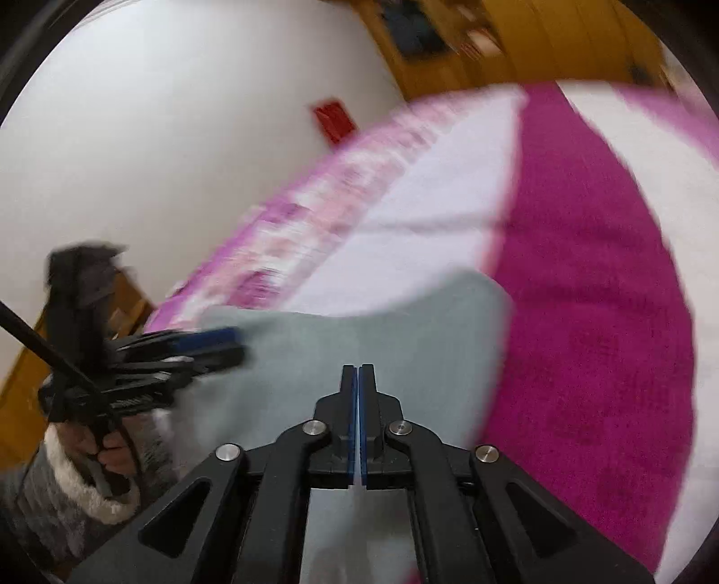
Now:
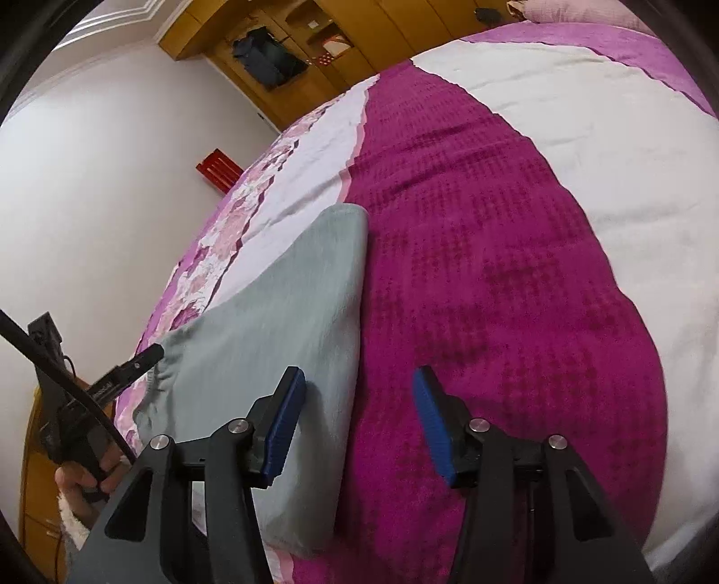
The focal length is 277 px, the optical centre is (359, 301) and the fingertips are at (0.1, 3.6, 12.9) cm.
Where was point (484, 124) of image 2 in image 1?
[656, 251]
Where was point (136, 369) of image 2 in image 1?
[188, 362]
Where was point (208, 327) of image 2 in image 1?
[287, 341]
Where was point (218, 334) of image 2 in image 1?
[300, 356]
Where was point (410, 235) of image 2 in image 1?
[558, 378]
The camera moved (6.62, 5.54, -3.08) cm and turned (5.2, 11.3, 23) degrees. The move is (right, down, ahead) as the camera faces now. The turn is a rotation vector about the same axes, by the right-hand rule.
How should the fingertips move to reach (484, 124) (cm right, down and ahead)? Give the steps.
In image 1: (656, 251)
Lens distortion: too large to triangulate
Estimated depth ≈ 20.7 cm
Right of the camera ≈ 12.1 cm
Down from the camera ≈ -17.2 cm
From the fingertips = (right, down, depth) − fingertips = (12.1, -17.2, 20.7) − (0.1, 3.6, 12.9) = (12.0, -20.8, 7.8) cm
Is that point where the fingertips would close? no
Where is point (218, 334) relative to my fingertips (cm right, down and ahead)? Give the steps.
In image 1: (300, 356)
Lens distortion: large, but it mostly cancels out here
Without the rotation = (300, 356) rotated by (-5.2, -11.3, -23) degrees = (273, 418)
Parallax in y = 418 − 334 = 84 px
Pixels from centre = 418 − 301 = 117 px
Depth = (focal length × move down − pixels from centre × move ahead) ÷ parallax = (277 × 5.54 − 117 × (-3.08)) ÷ 84 = (1534.58 − (-360.36)) ÷ 84 = 1894.94 ÷ 84 = 22.6 cm
Right of the camera ≈ -12.8 cm
Down from the camera ≈ 3.0 cm
From the fingertips = (right, down, depth) − fingertips = (-12.8, 3.0, 22.6) − (0.1, 3.6, 12.9) = (-12.9, -0.6, 9.7) cm
Is that point where the fingertips would close? no
